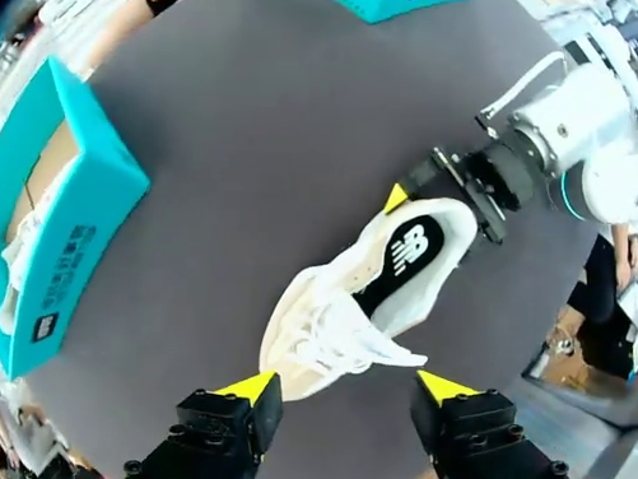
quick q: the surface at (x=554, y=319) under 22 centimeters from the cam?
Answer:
No.
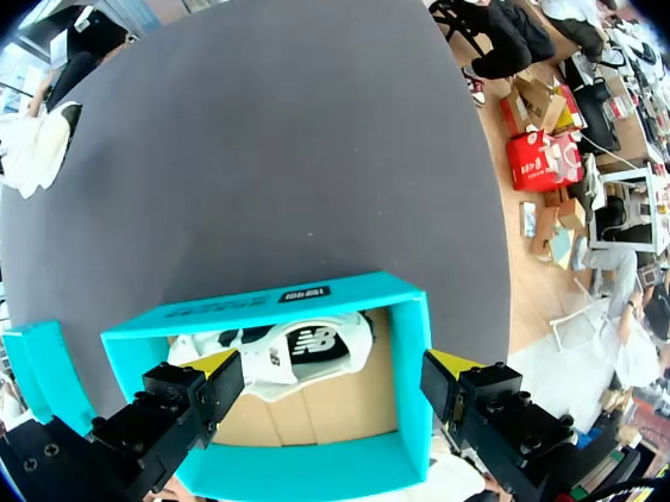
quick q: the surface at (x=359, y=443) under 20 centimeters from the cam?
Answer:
No.
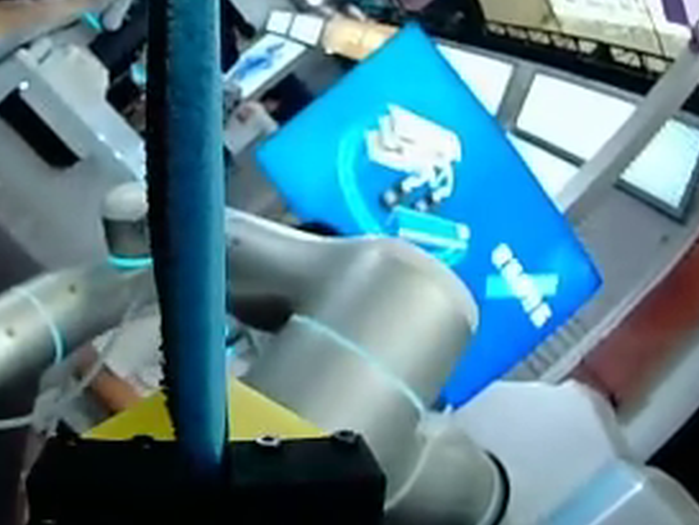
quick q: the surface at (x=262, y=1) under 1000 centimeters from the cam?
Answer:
Yes.
